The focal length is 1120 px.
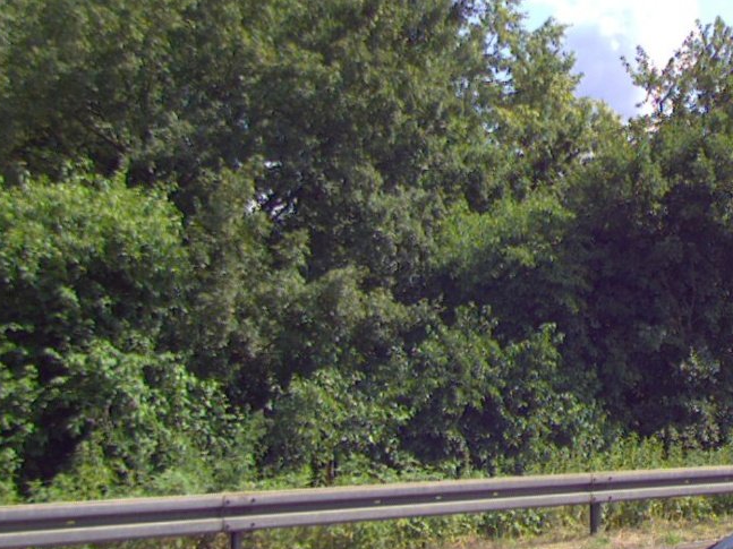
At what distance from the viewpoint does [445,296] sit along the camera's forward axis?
705 inches

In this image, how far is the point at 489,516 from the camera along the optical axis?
11.6m

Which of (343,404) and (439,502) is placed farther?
(343,404)

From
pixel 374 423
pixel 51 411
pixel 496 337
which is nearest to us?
pixel 51 411

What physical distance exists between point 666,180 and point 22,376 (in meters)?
9.44

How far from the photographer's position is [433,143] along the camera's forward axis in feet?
69.1

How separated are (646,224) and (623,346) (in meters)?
1.80

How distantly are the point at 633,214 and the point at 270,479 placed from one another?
718cm

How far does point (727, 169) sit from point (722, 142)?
0.40 meters

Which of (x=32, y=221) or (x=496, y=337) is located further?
(x=496, y=337)

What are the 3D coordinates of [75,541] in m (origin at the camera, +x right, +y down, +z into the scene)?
(-2.15, 1.94, 8.72)

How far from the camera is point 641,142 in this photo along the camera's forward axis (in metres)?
15.9

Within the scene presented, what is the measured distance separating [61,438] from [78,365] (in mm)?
810

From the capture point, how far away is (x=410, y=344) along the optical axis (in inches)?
701

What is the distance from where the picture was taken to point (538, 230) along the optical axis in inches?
649

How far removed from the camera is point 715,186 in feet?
52.2

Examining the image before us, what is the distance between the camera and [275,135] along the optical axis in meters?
17.0

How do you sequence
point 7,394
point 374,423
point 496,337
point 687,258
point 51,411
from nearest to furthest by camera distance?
point 7,394 < point 51,411 < point 374,423 < point 496,337 < point 687,258

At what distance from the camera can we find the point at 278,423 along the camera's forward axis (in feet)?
45.3

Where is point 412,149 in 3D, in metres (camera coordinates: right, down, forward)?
(0.91, -2.18, 20.83)

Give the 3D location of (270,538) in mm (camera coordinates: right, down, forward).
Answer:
(-859, 2332, 10416)

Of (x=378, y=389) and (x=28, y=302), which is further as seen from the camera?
(x=378, y=389)

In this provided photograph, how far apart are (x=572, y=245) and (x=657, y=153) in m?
2.31
